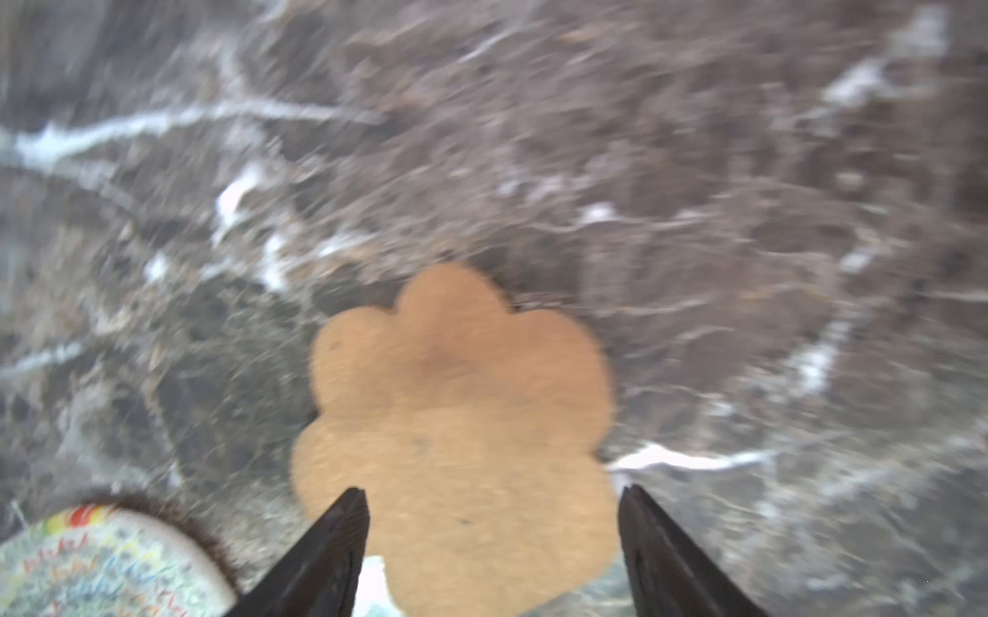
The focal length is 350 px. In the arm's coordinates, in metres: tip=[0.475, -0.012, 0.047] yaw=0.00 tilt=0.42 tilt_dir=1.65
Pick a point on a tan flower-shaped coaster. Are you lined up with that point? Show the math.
Tan flower-shaped coaster: pixel (464, 401)
Where the gripper would land: (489, 455)
Error right in the image ≈ -0.009 m
Error up in the image ≈ 0.018 m
Image right, in the arm's axes = (cos(yaw), sin(yaw)) = (cos(0.00), sin(0.00)) = (1.000, 0.000)
Image up, in the arm's axes = (-sin(yaw), cos(yaw)) = (0.000, 1.000)
Move = error right * image right + error up * image up = -0.009 * (1.000, 0.000) + 0.018 * (0.000, 1.000) = (-0.009, 0.018) m
Target = tip + move = (0.475, -0.012) + (-0.009, 0.018) = (0.466, 0.006) m
Length of the move = sqrt((-0.009)^2 + 0.018^2) = 0.02012 m
Lined up (within 0.02 m)? 0.02012 >= 0.02, so no
